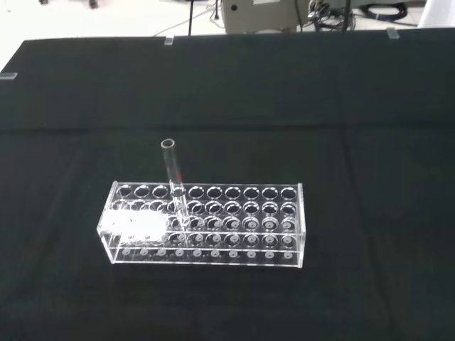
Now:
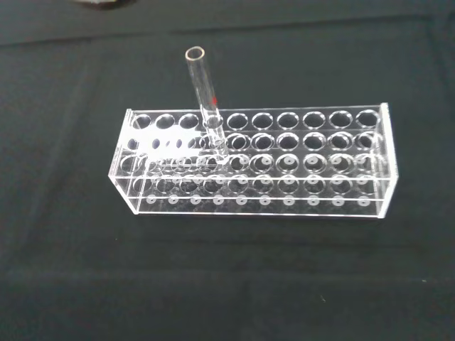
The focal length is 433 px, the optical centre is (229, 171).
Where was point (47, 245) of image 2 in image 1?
[39, 286]
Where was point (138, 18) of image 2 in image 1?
[124, 114]
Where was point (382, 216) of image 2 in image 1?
[300, 265]
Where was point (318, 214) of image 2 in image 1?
[255, 264]
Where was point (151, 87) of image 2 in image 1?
[131, 167]
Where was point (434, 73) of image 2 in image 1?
[343, 165]
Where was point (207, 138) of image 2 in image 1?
[173, 204]
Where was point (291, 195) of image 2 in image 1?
[234, 247]
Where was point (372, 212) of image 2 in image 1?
[294, 262]
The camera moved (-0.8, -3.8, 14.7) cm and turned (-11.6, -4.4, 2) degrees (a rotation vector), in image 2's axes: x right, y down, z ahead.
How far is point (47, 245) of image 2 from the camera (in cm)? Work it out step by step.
In image 1: (39, 286)
Lens distortion: small
Corrected for the turn = (39, 286) rotated by (11.6, 4.4, -2) degrees = (85, 199)
Disparity in y = 199 - 245 = -46 px
Pixels from centre = 199 - 171 = 28 px
Depth = (focal length * move down - pixels from centre * move ahead) / disparity = (433 * (-3.8) - 28 * 14.7) / (-46) = (-1645.4 - 411.6) / (-46) = -2057 / (-46) = 44.7 cm
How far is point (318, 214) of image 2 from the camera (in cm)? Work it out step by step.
In image 1: (255, 264)
Lens distortion: small
Corrected for the turn = (255, 264) rotated by (11.6, 4.4, -2) degrees = (289, 174)
Disparity in y = 174 - 214 = -40 px
Pixels from centre = 174 - 171 = 3 px
Depth = (focal length * move down - pixels from centre * move ahead) / disparity = (433 * (-3.8) - 3 * 14.7) / (-40) = (-1645.4 - 44.1) / (-40) = -1689.5 / (-40) = 42.2 cm
